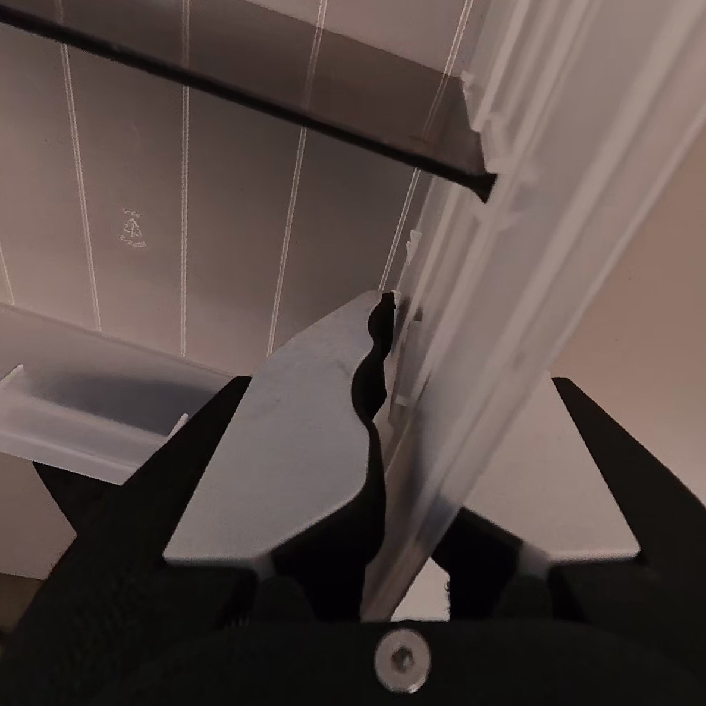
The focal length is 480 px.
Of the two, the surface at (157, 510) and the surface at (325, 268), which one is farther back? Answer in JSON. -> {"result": "surface at (325, 268)"}
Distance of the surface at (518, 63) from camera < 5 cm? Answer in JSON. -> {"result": false}
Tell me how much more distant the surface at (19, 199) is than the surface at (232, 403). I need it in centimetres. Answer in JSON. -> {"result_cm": 8.5}
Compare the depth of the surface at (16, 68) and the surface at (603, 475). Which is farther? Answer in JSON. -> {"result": "surface at (16, 68)"}
